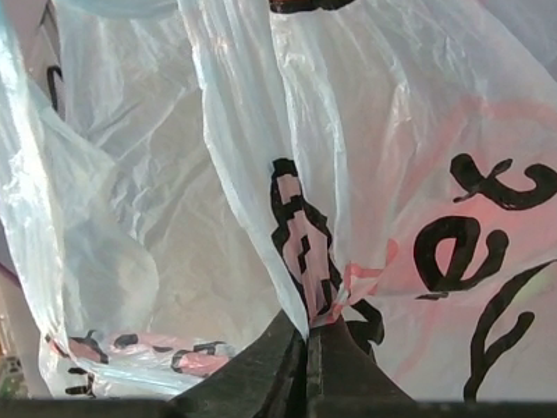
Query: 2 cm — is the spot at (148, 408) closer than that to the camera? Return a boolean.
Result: False
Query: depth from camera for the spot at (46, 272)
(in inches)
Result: Depth: 5.5 in.
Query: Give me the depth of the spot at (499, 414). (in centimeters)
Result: Roughly 3.2 cm.
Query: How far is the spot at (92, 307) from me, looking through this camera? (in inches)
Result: About 5.7 in from the camera.
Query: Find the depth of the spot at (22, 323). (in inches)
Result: About 34.5 in from the camera.
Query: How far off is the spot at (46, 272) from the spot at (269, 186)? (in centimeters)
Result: Just about 8.1 cm.
